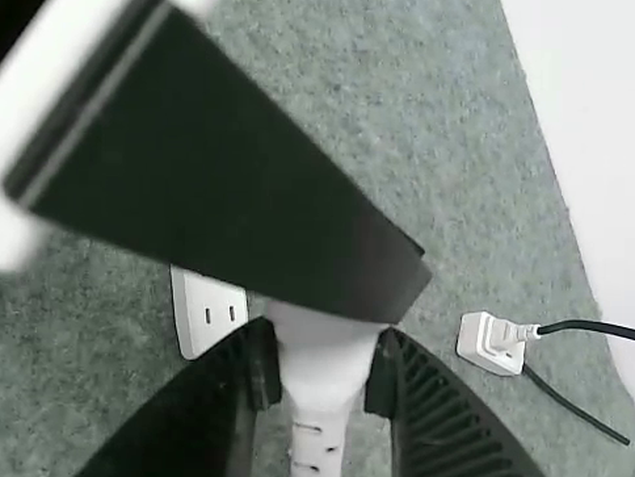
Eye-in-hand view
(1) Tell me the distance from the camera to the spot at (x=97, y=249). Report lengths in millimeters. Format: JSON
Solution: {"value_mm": 281}
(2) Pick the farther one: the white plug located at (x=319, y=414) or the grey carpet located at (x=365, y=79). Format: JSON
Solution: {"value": "grey carpet"}
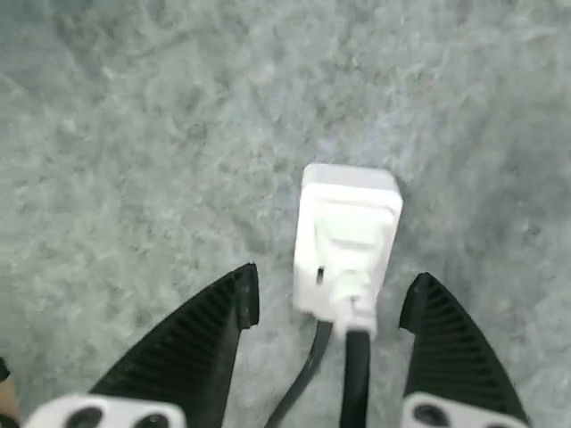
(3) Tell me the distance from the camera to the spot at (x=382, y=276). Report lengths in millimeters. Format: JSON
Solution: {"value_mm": 123}
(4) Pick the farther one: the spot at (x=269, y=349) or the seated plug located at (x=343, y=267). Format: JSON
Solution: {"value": "spot at (x=269, y=349)"}
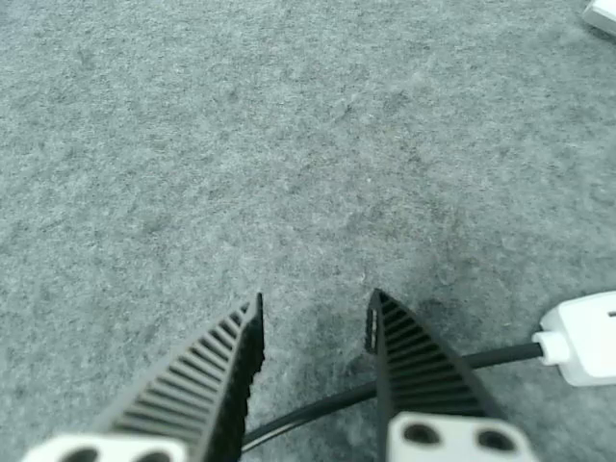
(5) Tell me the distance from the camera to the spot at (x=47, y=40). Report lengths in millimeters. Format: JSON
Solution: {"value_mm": 302}
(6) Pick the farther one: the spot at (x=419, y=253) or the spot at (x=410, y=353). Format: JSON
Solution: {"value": "spot at (x=419, y=253)"}
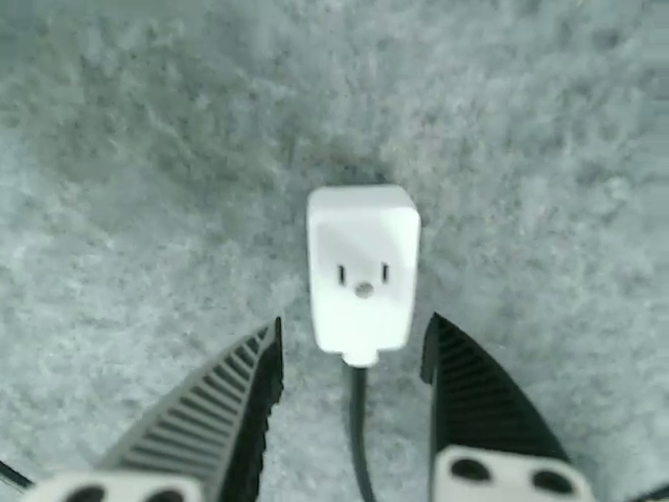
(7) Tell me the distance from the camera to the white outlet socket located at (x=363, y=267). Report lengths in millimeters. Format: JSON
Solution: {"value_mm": 141}
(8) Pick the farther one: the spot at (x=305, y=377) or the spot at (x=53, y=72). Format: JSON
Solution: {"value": "spot at (x=305, y=377)"}
